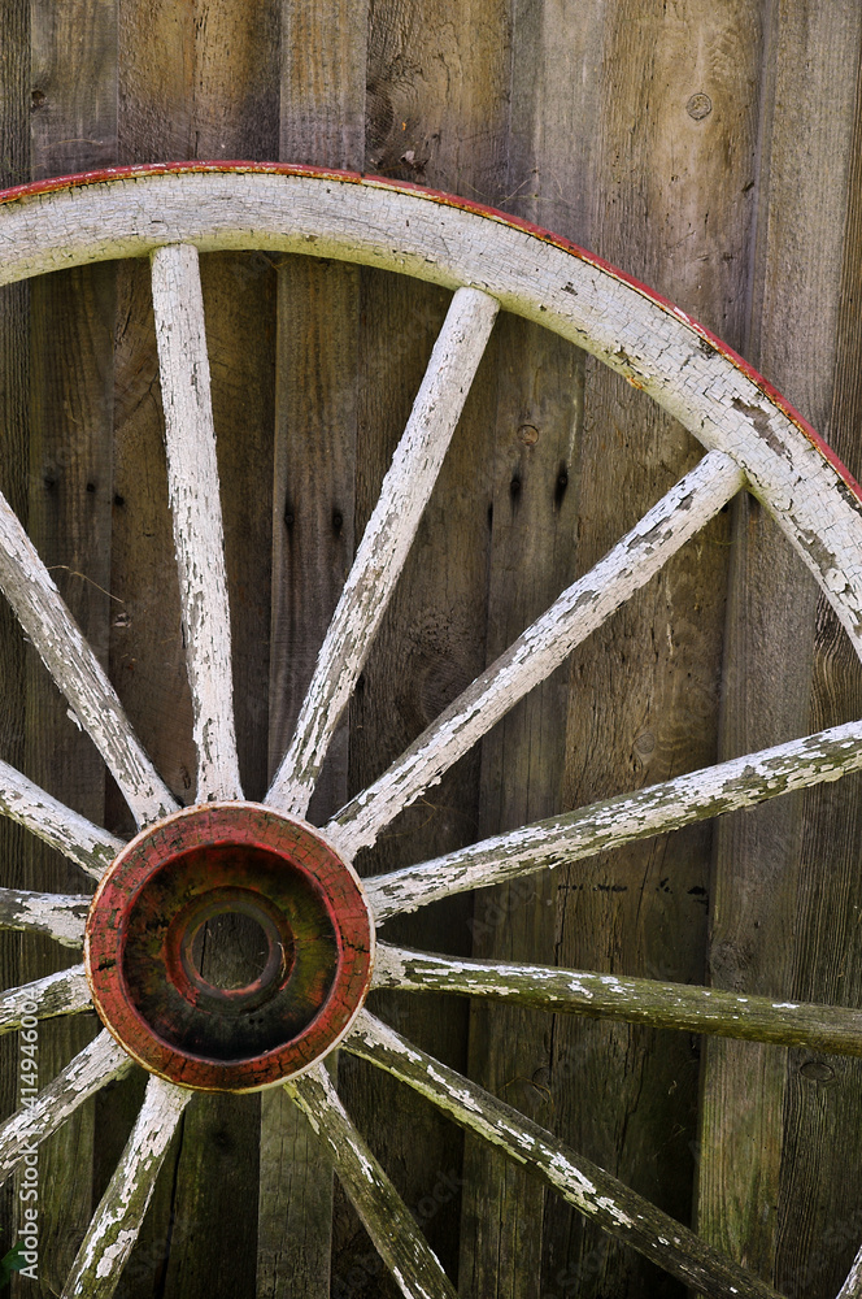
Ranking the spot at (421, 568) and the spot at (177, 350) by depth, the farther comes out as the spot at (421, 568).
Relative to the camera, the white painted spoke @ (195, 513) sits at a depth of 0.883 m.
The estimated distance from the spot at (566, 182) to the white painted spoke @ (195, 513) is 0.429 m.
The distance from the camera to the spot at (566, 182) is 1.009 m.
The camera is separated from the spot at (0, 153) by 1.014 m.
